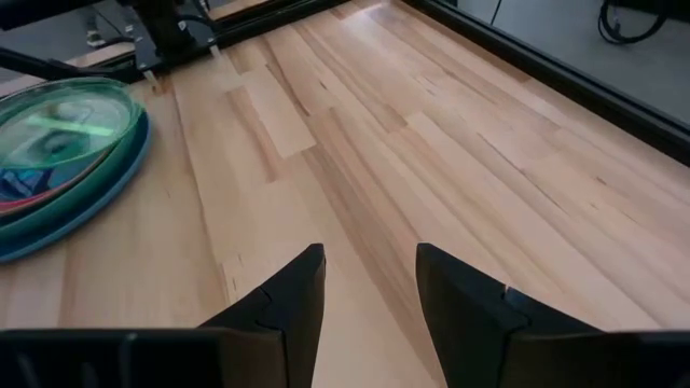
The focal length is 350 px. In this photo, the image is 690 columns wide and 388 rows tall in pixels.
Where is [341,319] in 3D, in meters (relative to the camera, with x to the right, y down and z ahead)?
(-0.001, 0.090, 0.255)

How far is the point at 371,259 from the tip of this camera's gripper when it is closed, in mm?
176

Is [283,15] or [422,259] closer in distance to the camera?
[422,259]

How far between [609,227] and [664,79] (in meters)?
1.788

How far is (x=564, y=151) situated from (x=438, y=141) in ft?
0.373

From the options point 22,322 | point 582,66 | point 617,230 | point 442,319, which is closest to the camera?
point 442,319

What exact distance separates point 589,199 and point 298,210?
248 millimetres

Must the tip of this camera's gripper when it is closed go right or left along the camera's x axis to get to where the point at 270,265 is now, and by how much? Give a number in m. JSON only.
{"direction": "left", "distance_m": 0.072}

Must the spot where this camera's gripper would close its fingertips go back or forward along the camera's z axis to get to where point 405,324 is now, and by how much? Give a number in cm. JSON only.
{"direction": "forward", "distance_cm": 13.6}

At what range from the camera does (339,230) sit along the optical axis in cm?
30.5

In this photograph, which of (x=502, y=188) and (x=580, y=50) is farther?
(x=580, y=50)

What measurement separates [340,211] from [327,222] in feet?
0.051

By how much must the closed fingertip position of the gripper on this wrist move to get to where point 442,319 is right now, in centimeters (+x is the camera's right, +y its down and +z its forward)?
(1.4, 1.2, -2.3)

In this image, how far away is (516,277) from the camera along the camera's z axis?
0.253m

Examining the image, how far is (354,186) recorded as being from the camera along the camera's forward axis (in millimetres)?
334

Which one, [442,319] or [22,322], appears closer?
[442,319]

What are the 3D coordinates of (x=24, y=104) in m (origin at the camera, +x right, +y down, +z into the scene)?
(-0.424, -0.123, 0.460)

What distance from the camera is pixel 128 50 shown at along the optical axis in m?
0.614

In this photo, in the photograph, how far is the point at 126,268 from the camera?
316 millimetres

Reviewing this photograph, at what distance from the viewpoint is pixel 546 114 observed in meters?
0.353

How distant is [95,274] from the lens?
1.043 ft

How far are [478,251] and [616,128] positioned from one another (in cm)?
19.5

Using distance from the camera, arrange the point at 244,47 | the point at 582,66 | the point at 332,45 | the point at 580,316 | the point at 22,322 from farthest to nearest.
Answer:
1. the point at 582,66
2. the point at 244,47
3. the point at 332,45
4. the point at 22,322
5. the point at 580,316

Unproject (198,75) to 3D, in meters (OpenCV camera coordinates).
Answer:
(-0.217, -0.181, 0.522)

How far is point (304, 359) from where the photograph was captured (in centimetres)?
7.3

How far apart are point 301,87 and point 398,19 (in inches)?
7.95

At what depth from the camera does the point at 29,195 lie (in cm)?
37.0
